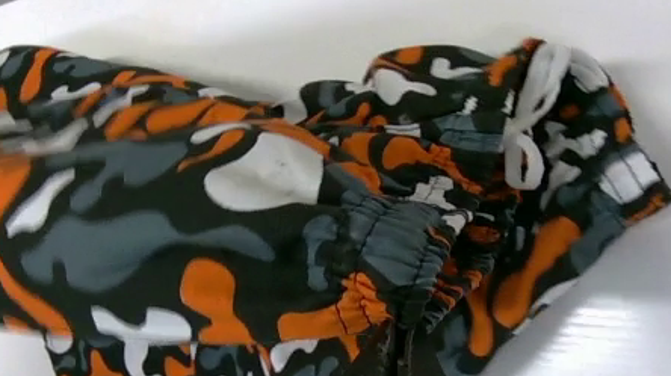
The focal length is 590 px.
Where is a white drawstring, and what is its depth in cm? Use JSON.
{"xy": [550, 59], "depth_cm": 27.1}
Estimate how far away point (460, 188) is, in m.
0.26
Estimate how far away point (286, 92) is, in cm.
39.8
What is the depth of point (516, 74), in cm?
27.4
